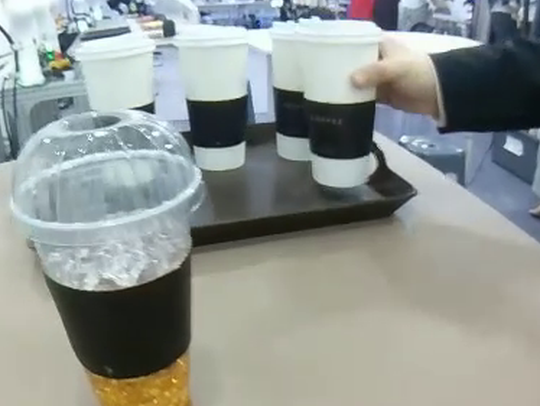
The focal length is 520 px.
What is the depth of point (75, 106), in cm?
223.3
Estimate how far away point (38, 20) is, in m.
2.056
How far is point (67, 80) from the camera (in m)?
2.095
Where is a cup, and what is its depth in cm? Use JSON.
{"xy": [212, 51], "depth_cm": 54.5}
